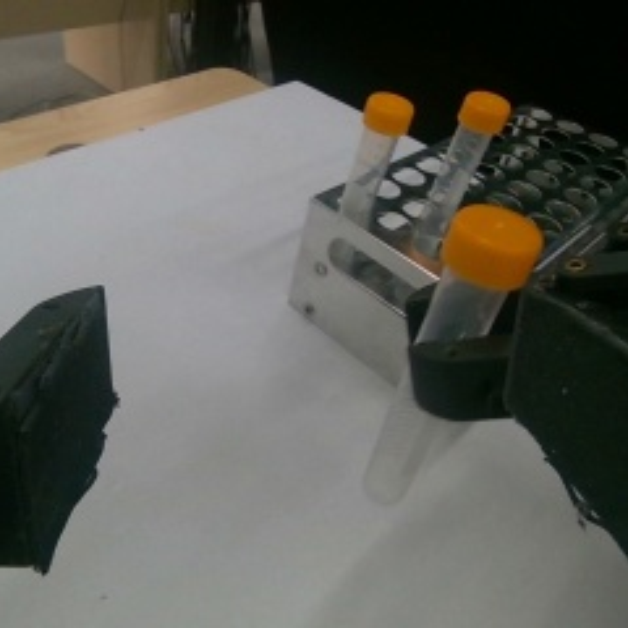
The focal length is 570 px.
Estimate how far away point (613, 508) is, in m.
0.07
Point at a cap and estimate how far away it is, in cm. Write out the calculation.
Position in the image: (493, 247)
Edge pixels: (448, 229), (533, 263)
Size in pixels = √((533 − 448)² + (263 − 229)²) = 92 px
Physical size ≈ 2.0 cm
Distance = focal length × physical size ÷ size in pixels = 570 × 2.0 ÷ 92 = 12.4 cm
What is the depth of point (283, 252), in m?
0.37
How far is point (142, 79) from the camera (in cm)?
176.9
